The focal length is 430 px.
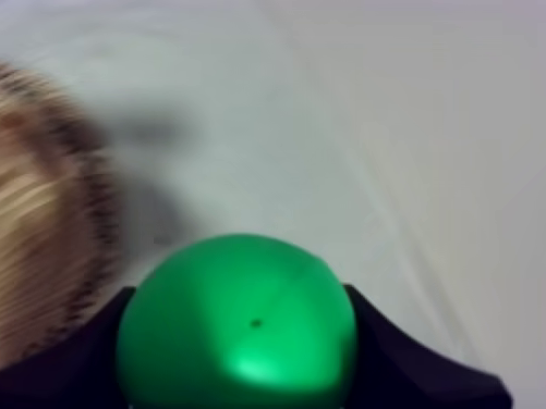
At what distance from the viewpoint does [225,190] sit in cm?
41.3

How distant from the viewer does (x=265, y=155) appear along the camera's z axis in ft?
1.428

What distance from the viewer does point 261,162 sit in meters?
0.433

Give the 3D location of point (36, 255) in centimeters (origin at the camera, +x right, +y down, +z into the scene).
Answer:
(-20.5, 4.4, 32.6)

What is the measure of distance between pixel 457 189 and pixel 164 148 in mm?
314

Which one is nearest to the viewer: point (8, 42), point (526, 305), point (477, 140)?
point (8, 42)

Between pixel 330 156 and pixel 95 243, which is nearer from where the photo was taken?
pixel 95 243

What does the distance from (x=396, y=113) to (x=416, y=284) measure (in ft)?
0.727

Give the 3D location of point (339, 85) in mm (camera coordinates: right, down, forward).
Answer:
(74, -132, 454)

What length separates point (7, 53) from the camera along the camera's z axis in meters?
0.322

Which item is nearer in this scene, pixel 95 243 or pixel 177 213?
pixel 95 243

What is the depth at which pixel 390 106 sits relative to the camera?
0.431 metres

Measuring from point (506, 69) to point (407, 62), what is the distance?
11.2cm

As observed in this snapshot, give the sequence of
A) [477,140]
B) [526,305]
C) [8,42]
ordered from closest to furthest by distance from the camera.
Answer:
[8,42]
[477,140]
[526,305]

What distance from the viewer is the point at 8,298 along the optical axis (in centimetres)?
30.9

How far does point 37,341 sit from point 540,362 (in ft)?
2.050

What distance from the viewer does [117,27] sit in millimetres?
372

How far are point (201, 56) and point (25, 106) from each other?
182mm

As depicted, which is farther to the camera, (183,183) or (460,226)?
(460,226)

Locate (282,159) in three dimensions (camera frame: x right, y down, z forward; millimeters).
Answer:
(10, -47, 444)

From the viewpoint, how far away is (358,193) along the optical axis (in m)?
0.486

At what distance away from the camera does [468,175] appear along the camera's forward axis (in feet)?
1.402

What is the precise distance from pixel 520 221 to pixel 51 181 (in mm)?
482
